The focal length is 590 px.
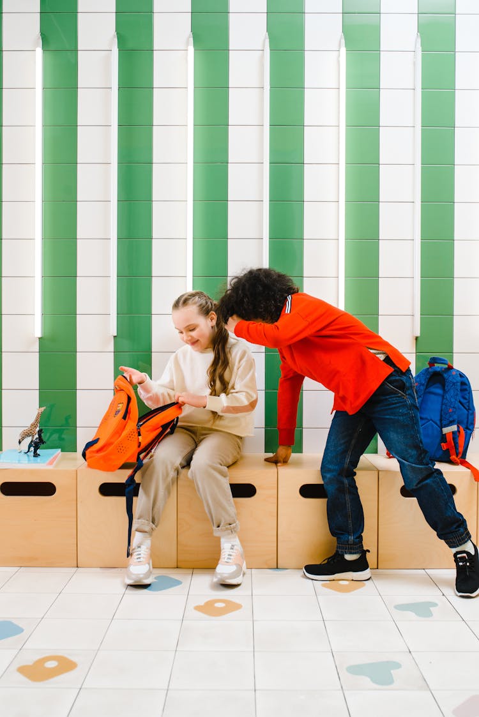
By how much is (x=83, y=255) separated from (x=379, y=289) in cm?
141

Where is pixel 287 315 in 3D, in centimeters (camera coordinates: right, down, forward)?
(17, -15, 213)

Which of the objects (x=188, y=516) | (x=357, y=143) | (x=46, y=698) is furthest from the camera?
(x=357, y=143)

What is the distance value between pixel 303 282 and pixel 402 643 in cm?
160

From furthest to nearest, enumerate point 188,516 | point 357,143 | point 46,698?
point 357,143 > point 188,516 > point 46,698

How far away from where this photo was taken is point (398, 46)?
9.02 ft

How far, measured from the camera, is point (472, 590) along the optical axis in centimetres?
205

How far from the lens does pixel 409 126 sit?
9.06ft

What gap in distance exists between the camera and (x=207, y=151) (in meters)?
2.76

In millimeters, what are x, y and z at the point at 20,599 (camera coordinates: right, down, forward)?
(-756, 832, 2033)

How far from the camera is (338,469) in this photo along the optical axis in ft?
7.41

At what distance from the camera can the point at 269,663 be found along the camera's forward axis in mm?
1617

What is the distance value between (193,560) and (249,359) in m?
0.84

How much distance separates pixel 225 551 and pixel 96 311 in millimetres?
1273

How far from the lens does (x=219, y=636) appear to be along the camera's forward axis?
1763 mm

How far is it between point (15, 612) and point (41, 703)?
0.56m

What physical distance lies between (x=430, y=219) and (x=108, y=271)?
154cm

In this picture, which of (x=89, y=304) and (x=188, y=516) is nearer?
(x=188, y=516)

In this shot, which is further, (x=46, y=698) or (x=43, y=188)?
(x=43, y=188)

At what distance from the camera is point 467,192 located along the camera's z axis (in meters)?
2.78

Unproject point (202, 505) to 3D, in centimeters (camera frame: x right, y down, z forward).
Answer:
(-15, 59, 235)

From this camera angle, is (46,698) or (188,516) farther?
(188,516)

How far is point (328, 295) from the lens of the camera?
9.14 feet
